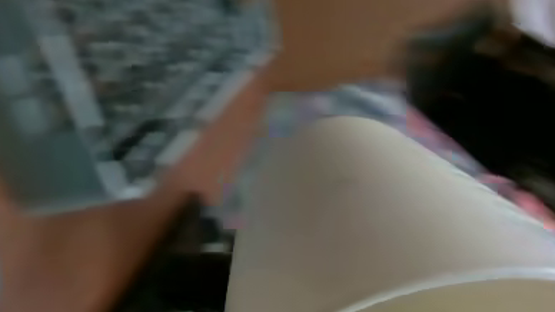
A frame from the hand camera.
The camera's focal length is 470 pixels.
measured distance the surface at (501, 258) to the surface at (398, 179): 0.04 m.
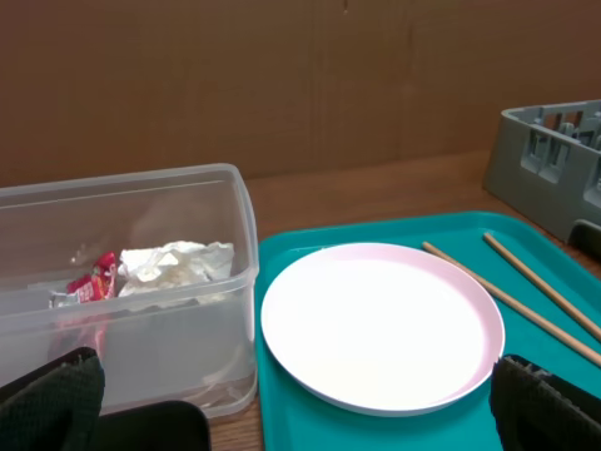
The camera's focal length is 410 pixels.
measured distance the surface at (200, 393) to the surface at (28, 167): 0.45 m.
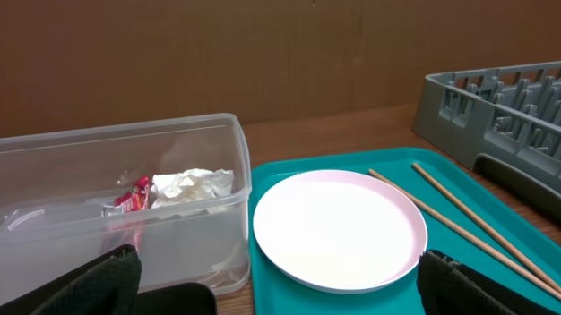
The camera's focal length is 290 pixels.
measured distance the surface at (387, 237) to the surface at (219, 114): 0.25 m.
